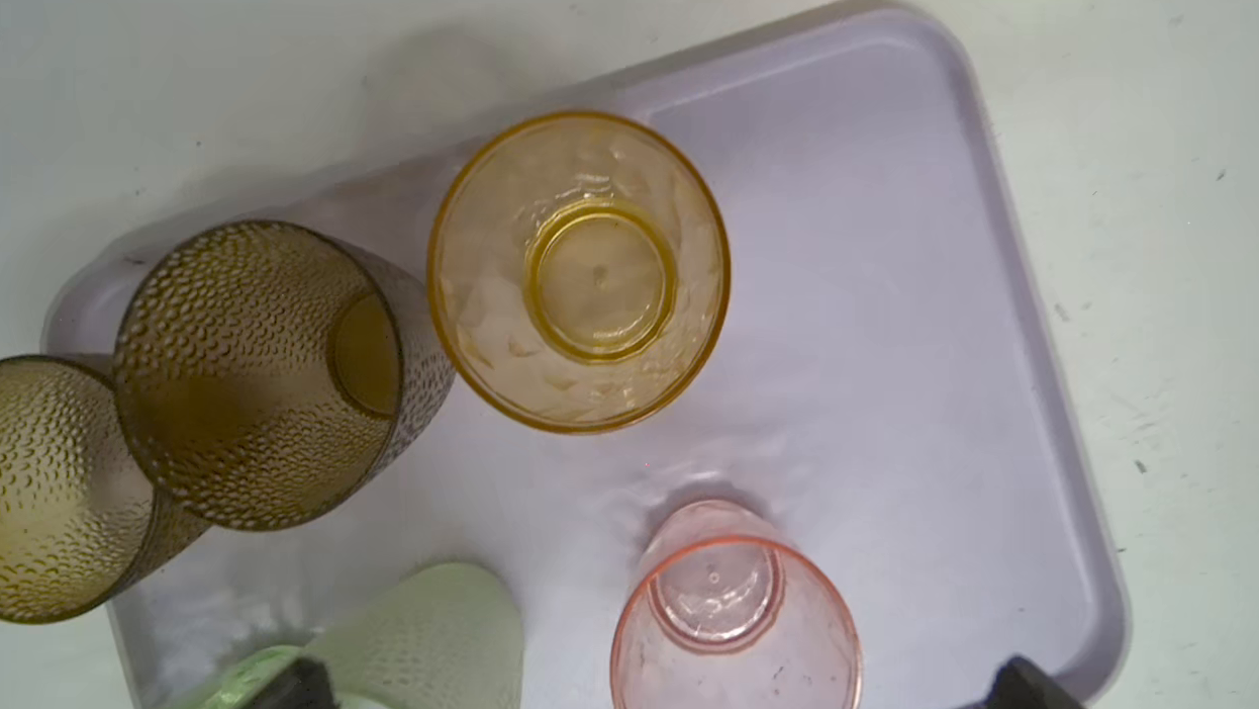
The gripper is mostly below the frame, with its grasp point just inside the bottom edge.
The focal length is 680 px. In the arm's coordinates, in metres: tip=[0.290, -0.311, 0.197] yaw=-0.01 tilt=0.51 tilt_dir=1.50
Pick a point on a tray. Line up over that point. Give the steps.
Tray: pixel (870, 413)
Spot straight below the gripper: (637, 455)
Error right in the picture ~ 0.095 m
Error up in the picture ~ 0.017 m
Picture right, in the arm's axes = (cos(yaw), sin(yaw)) = (cos(-0.01), sin(-0.01)) = (1.000, -0.010)
Picture up, in the arm's axes = (-sin(yaw), cos(yaw)) = (0.010, 1.000)
Move = error right * picture right + error up * picture up = 0.095 * (1.000, -0.010) + 0.017 * (0.010, 1.000) = (0.095, 0.016) m
Target = tip + move = (0.290, -0.311) + (0.095, 0.016) = (0.385, -0.295) m
Distance to move = sqrt(0.095**2 + 0.016**2) = 0.096 m
Lined up already (within 0.02 m)? 0.096 >= 0.02, so no
